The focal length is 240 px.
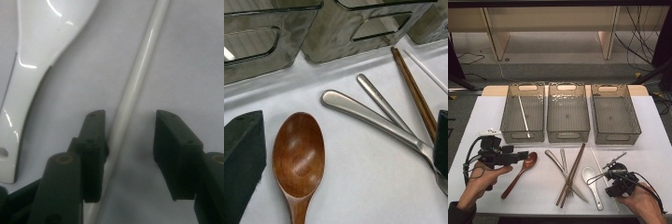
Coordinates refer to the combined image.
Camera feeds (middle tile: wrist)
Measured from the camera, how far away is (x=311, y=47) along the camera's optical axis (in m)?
0.234

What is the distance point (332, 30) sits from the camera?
20.8cm

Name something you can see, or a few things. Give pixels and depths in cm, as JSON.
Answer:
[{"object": "wooden spoon", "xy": [298, 157], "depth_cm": 18.0}]

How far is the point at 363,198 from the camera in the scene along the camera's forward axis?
8.00 inches

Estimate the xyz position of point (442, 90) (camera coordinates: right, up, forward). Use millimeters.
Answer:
(144, 29, 326)

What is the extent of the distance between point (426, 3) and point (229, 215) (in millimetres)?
273

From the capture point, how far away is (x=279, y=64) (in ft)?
0.702

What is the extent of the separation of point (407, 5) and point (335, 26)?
0.295 ft

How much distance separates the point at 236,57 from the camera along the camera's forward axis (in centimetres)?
21.1

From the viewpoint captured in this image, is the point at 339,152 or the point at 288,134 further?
the point at 339,152

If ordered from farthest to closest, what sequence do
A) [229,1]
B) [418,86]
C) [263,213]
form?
[418,86]
[229,1]
[263,213]

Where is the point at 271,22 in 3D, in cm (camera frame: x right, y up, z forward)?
(-4.3, 6.0, 15.8)

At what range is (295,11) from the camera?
16.3cm

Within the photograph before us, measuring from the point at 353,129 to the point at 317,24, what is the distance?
102 millimetres

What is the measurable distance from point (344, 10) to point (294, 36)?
4.5 cm

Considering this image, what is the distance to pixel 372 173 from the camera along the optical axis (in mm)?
218

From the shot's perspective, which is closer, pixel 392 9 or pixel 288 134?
pixel 288 134

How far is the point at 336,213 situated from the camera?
18.7cm
